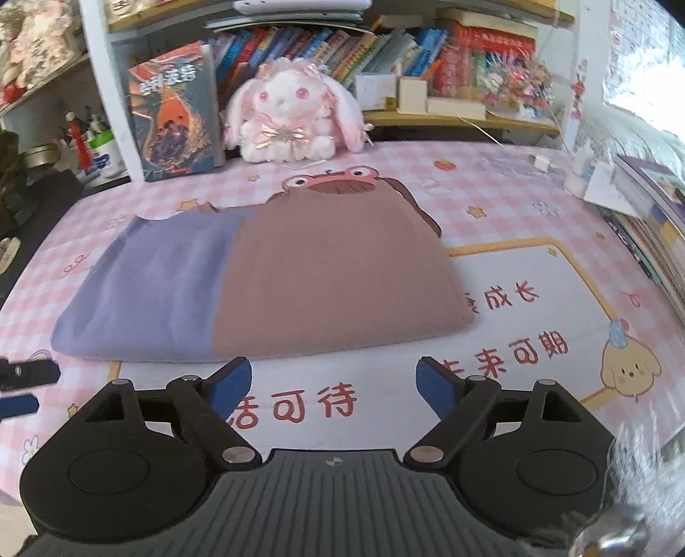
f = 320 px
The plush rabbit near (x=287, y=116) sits 44 centimeters from the camera.
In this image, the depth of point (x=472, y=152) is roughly 50 centimeters.
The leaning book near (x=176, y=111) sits 44 centimeters from the camera.
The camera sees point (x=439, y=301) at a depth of 24 centimeters.
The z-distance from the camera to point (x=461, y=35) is 46 centimeters.
